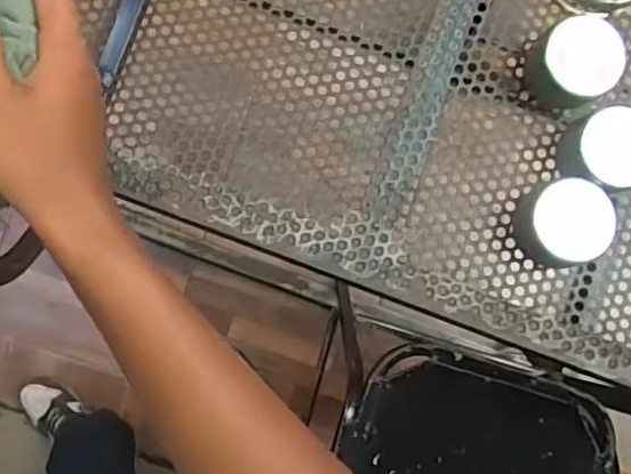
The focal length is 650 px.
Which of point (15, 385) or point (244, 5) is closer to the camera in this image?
point (244, 5)

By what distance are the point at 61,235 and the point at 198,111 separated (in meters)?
0.366

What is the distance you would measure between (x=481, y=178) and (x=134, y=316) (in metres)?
0.439

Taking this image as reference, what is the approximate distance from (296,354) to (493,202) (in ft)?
2.399

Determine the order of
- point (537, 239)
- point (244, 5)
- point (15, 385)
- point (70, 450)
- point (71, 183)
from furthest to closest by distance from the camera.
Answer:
point (15, 385) → point (70, 450) → point (244, 5) → point (537, 239) → point (71, 183)

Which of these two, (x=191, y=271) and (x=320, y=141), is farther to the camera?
(x=191, y=271)

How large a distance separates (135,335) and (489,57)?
0.496 meters

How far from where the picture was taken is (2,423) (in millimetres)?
1274

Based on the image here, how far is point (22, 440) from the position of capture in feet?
4.149

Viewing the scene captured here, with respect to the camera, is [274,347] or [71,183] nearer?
[71,183]

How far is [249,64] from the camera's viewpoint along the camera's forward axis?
2.158ft

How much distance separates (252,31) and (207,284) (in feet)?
2.542

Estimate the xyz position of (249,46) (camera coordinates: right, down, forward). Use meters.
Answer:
(-0.067, -0.192, 0.660)

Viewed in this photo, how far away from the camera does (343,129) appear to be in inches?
25.74

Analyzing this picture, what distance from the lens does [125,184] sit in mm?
625

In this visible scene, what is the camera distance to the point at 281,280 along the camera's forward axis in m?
1.326

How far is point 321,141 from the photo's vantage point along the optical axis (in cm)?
65.2

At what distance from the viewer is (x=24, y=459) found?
1262 mm

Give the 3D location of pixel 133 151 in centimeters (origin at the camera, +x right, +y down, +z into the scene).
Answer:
(-17.9, -8.4, 63.3)

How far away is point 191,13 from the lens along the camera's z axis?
2.162 feet

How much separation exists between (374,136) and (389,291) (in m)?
0.154

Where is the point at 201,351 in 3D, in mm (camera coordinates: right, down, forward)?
(-56, 56, 317)

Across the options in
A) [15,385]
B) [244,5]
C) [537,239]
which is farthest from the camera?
[15,385]
